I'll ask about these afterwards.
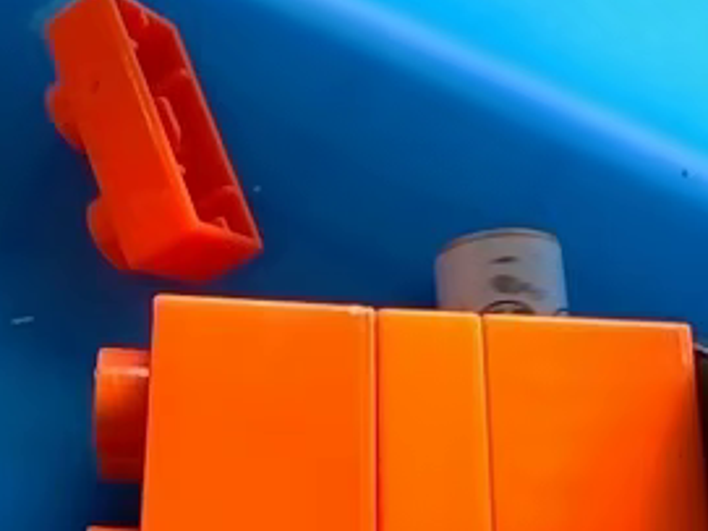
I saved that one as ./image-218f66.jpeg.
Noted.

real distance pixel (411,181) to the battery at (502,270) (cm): 1.7
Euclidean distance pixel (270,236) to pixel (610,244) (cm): 3.9
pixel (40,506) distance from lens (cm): 10.3
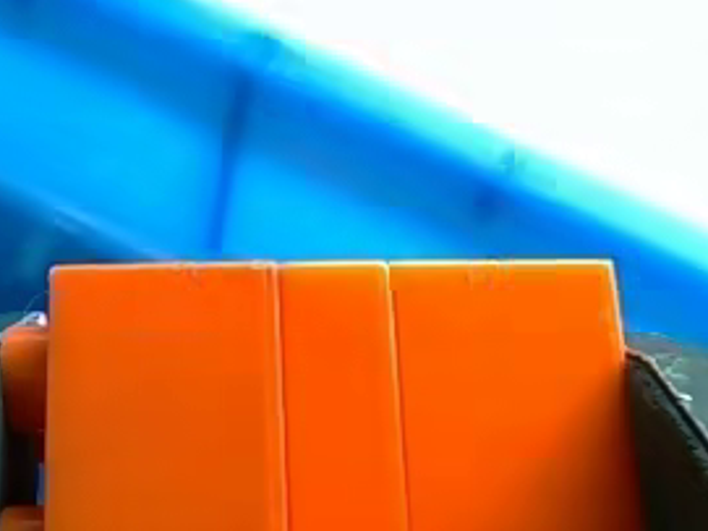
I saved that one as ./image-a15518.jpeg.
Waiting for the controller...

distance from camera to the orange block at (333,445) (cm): 8.3
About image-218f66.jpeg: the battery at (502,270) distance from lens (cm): 11.0
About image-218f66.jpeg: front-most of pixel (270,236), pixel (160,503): pixel (160,503)
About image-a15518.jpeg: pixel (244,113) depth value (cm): 15.3
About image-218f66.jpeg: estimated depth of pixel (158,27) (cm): 11.4
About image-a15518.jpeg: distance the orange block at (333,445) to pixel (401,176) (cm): 7.3
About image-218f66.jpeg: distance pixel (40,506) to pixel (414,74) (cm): 6.4
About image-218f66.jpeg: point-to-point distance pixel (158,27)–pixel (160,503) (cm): 5.7
